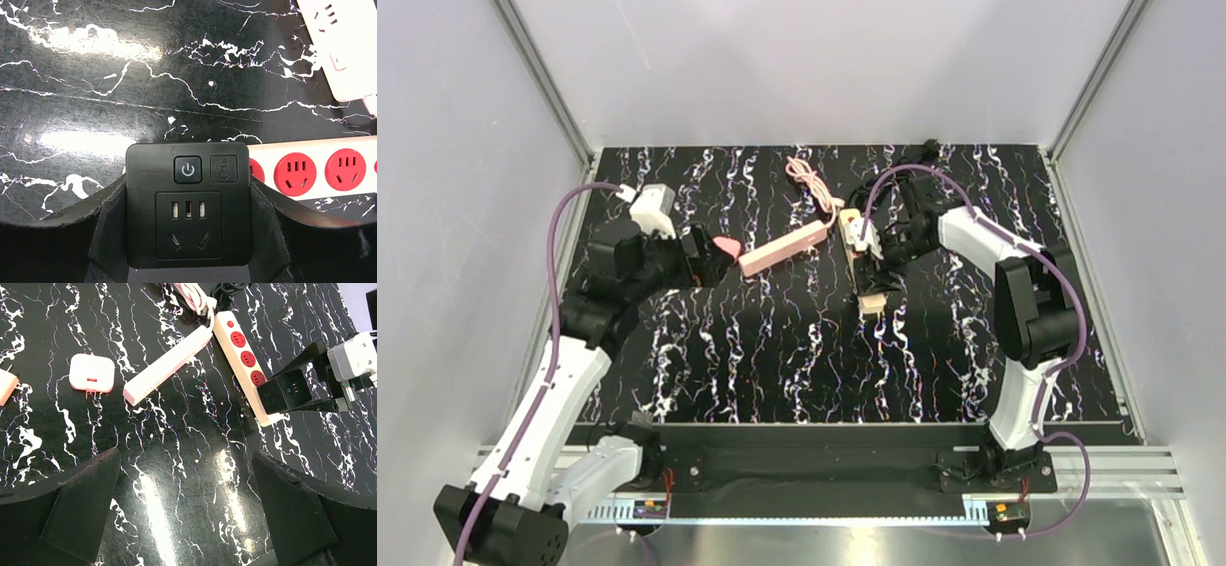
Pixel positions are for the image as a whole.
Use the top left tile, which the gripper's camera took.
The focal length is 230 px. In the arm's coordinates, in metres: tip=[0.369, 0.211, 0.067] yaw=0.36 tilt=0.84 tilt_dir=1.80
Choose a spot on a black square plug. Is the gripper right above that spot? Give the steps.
Black square plug: pixel (188, 204)
Going straight down, the gripper lands at: (188, 174)
Gap right in the picture ≈ -0.005 m
Gap up in the picture ≈ -0.005 m
Picture right, in the arm's axes = (cos(yaw), sin(yaw)) = (cos(0.36), sin(0.36)) = (0.936, 0.352)
Picture up, in the arm's axes = (-sin(yaw), cos(yaw)) = (-0.352, 0.936)
Move = gap right · picture right + gap up · picture up = -0.005 · (0.936, 0.352) + (-0.005) · (-0.352, 0.936) = (-0.003, -0.006) m
Goal = tip + move = (0.369, 0.211) + (-0.003, -0.006) = (0.366, 0.205) m
Length of the move = √((-0.003)² + (-0.006)²) = 0.007 m
Lined up (within 0.02 m)? 0.007 < 0.02, so yes
